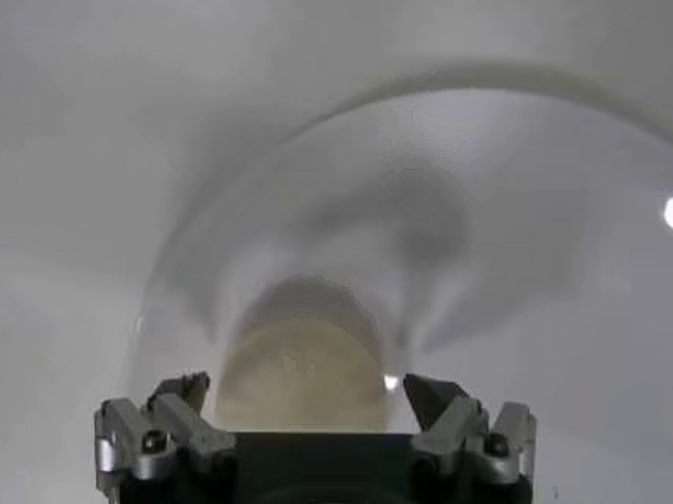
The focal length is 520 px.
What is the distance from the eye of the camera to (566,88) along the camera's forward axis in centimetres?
26.3

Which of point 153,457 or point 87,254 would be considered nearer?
point 153,457

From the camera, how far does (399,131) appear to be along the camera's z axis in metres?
0.239

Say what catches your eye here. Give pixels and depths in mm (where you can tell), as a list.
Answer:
- plate (561, 254): 255 mm
- bun (301, 364)

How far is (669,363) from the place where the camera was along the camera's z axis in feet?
0.846

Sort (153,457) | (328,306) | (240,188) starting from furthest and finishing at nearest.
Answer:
(328,306), (240,188), (153,457)

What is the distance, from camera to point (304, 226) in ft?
0.808

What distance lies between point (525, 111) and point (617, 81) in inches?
2.39

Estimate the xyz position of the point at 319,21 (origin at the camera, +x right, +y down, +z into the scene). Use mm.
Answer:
(-9, -114, 262)

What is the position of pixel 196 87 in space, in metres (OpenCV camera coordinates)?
(-0.071, -0.083, 0.260)

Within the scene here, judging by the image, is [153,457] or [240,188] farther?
[240,188]

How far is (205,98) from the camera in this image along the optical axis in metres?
0.260

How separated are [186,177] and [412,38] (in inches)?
5.13

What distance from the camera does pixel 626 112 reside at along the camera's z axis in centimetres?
26.4

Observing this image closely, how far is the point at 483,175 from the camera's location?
0.248 m

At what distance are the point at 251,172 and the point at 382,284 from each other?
82mm

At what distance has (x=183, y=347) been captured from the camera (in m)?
0.241

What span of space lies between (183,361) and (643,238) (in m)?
0.220
